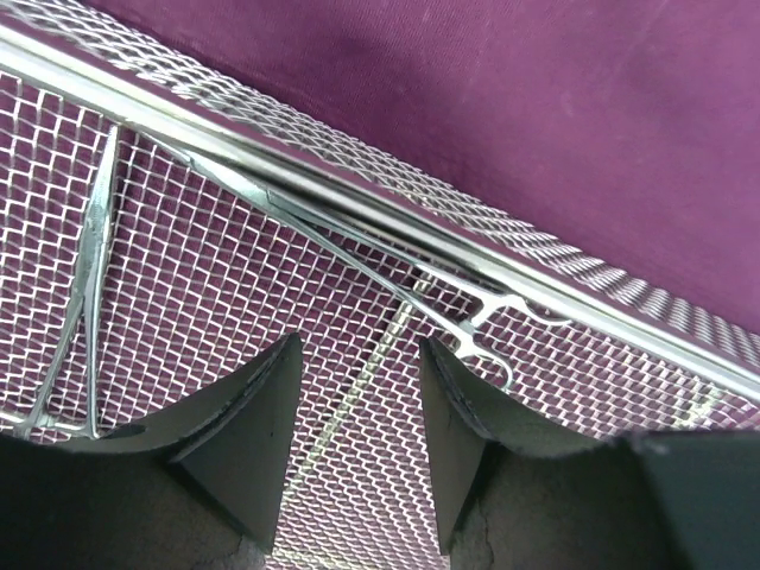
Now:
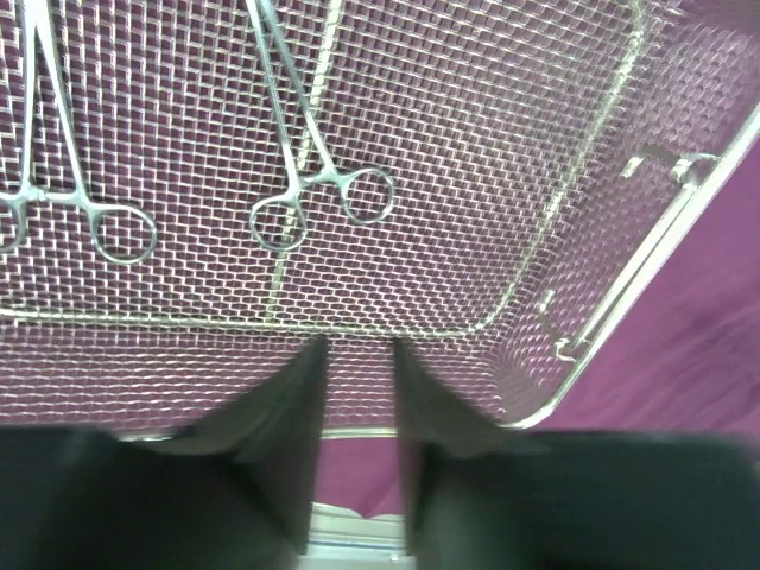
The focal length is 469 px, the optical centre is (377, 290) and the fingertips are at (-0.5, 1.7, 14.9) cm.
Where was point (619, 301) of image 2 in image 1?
out of view
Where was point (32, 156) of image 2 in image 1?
[51, 389]
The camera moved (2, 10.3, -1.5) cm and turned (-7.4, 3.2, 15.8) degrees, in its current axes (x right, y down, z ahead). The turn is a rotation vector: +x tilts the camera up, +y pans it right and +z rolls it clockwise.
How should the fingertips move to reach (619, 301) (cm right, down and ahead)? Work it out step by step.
Same point in image 1: out of view, so can't triangulate
Depth by eye ≈ 24.1 cm
Right of the camera ≈ 12.6 cm
Down from the camera ≈ 0.6 cm
Offset = (right, down, depth) − fingertips = (12.6, 0.6, 24.1) − (-0.5, 1.7, 14.9) = (13.1, -1.1, 9.2) cm
Between the fingers? no
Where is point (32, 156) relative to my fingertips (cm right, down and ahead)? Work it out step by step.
Same point in image 1: (51, 389)
Lens distortion: small
Without the rotation = (51, 389) rotated by (7.4, -3.2, -15.8) degrees = (54, 419)
Parallax in y = 419 − 156 = 263 px
Pixels from centre = 419 − 290 = 129 px
Depth = (focal length × move down − pixels from centre × move ahead) ÷ parallax = (469 × 10.3 − 129 × (-1.5)) ÷ 263 = (4830.7 − (-193.5)) ÷ 263 = 5024.2 ÷ 263 = 19.1 cm
Right of the camera ≈ -14.3 cm
Down from the camera ≈ -5.6 cm
Offset = (right, down, depth) − fingertips = (-14.3, -5.6, 19.1) − (-0.5, 1.7, 14.9) = (-13.8, -7.3, 4.2) cm
Between the fingers? no
